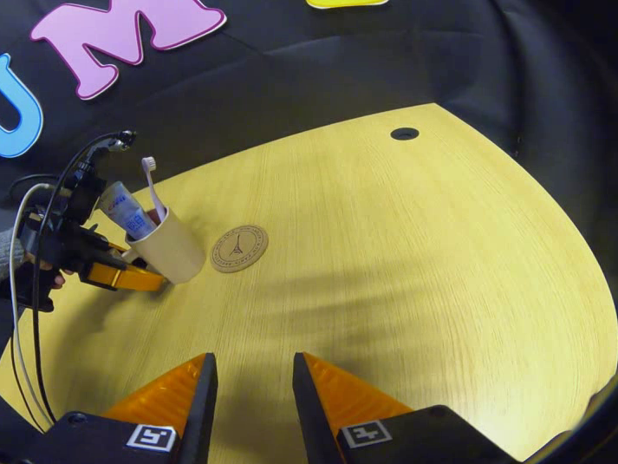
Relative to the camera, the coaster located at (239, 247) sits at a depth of 0.377 meters.
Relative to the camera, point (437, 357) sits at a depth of 0.198 meters.
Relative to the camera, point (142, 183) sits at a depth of 0.645 meters.
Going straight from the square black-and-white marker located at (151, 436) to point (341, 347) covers 0.200 meters.
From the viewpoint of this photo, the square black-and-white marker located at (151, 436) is 0.056 meters away.
